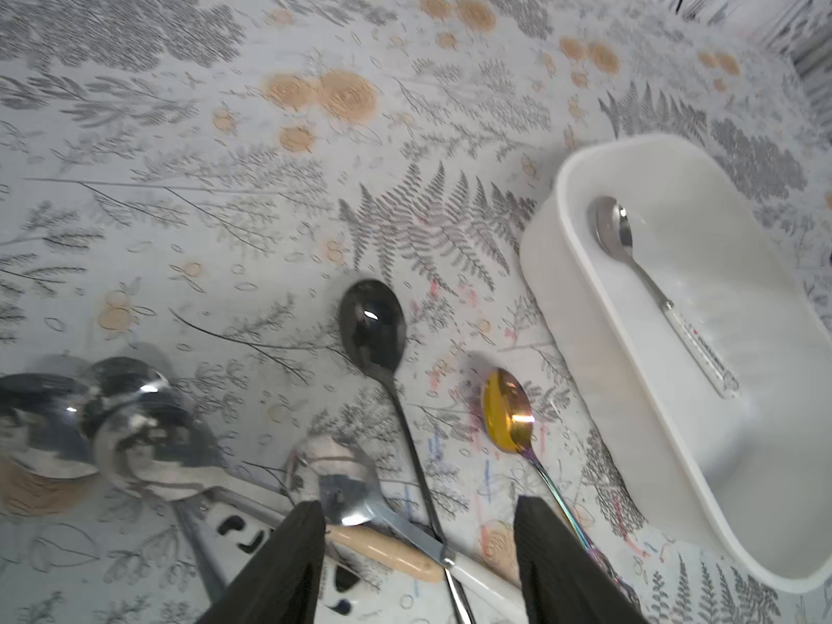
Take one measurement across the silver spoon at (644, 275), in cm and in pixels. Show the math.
True size: about 17.4 cm
Edges: (594, 199), (725, 398)
Apparent size = sqrt((725 - 594)^2 + (398 - 199)^2) = 238 px
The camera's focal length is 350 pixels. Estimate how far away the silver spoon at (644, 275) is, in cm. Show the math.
Depth = focal length * true size / apparent size = 350 * 17.4 / 238 = 25.6 cm
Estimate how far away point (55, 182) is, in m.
0.189
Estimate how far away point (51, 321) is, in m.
0.171
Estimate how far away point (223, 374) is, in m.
0.185
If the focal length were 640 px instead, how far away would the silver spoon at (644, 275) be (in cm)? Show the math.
Depth = focal length * true size / apparent size = 640 * 17.4 / 238 = 46.8 cm
